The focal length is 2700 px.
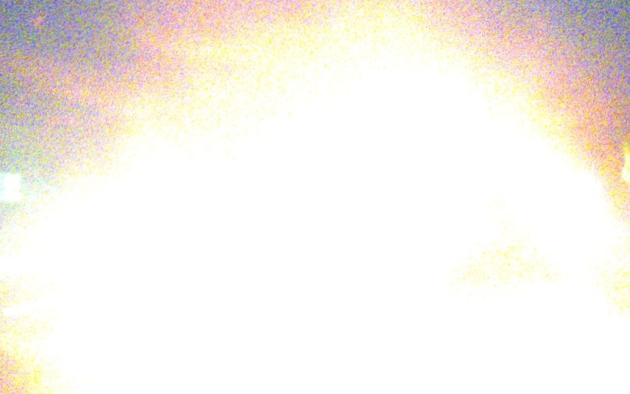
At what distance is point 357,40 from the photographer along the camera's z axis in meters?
11.1

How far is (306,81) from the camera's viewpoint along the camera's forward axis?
11.1 m

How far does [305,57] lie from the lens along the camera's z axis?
11.2m

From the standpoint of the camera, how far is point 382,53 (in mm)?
11163

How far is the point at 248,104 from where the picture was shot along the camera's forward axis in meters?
11.1
